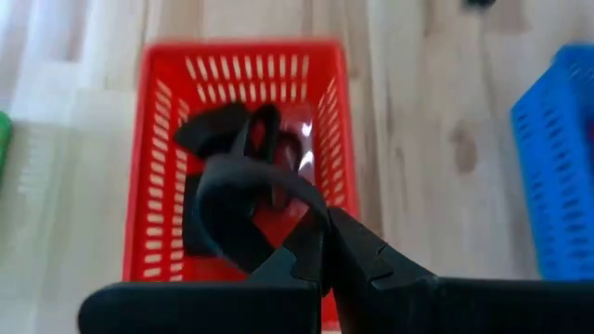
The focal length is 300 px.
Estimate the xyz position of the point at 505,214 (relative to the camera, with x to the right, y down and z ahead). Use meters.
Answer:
(0.146, 0.032, 0.211)

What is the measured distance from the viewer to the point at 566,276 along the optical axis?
0.176m

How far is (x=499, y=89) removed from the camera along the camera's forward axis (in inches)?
9.21

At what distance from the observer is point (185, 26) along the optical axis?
0.239m

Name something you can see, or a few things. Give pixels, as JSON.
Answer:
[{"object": "black band", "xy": [227, 189]}]

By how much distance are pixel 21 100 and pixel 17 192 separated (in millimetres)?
69

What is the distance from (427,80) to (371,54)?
0.048 metres

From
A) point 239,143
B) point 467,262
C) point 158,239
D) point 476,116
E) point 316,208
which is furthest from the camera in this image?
point 476,116

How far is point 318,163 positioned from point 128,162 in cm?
13.5

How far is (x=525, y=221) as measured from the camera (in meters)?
0.210

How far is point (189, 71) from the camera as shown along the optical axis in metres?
0.184

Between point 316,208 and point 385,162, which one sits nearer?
point 316,208

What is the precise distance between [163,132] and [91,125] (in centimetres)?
8.5

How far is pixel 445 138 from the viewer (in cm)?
22.3

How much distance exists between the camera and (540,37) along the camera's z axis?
0.246 meters

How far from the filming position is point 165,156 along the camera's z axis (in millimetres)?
176

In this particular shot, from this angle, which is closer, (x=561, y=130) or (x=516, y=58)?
(x=561, y=130)

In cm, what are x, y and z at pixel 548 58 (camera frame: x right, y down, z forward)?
(20.3, -9.0, 24.1)
